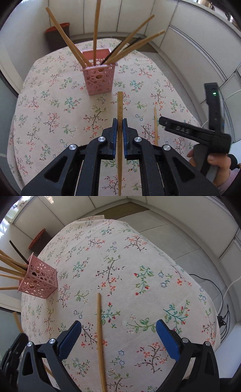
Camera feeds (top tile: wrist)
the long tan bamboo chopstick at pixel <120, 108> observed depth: 5 inches
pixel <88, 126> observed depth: 8 inches
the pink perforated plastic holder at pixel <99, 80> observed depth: 8 inches
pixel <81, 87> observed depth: 10 inches
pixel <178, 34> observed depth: 22 inches
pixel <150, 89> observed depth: 11 inches
